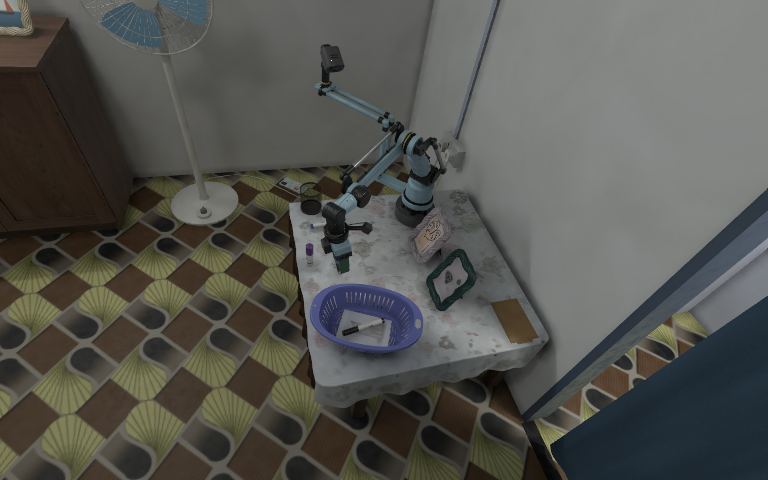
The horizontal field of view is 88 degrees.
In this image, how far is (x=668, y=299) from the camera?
2.966 ft

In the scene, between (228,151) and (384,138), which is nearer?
(384,138)

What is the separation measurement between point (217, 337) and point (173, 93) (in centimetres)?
100.0

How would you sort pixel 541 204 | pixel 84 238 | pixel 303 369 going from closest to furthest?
pixel 541 204
pixel 303 369
pixel 84 238

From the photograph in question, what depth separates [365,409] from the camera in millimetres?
1400

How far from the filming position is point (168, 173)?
2.166 m

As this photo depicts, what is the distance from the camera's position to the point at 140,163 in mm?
2080

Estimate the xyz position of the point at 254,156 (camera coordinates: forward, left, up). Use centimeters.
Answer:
(222.6, 72.6, 46.8)

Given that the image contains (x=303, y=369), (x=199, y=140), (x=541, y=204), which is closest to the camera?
(x=541, y=204)

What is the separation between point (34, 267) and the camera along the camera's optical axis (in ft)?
5.552

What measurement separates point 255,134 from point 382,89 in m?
0.722

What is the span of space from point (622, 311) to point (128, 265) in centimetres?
189.5

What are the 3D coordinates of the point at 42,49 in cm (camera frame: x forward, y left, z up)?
(135.9, 116.9, 65.2)

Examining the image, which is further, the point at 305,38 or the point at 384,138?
the point at 305,38

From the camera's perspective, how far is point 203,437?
1.339 metres

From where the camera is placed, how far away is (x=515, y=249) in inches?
56.91

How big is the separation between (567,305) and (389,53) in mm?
1474

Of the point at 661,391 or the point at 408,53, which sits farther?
the point at 408,53

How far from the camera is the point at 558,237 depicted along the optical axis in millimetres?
1220

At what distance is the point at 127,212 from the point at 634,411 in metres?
2.216

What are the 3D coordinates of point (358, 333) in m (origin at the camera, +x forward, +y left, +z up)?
(1.203, 0.077, -0.283)

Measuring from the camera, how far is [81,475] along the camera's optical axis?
1.227 metres

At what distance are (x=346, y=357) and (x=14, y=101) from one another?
143.0 cm
